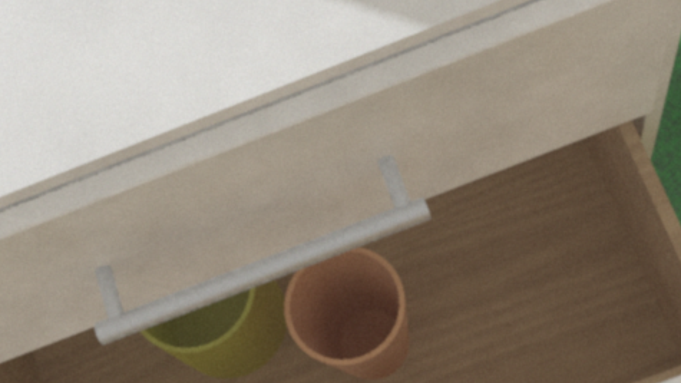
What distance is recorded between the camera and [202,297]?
20.88 inches

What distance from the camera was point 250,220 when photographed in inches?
21.83

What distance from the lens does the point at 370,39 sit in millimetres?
469

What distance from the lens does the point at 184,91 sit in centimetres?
47.6
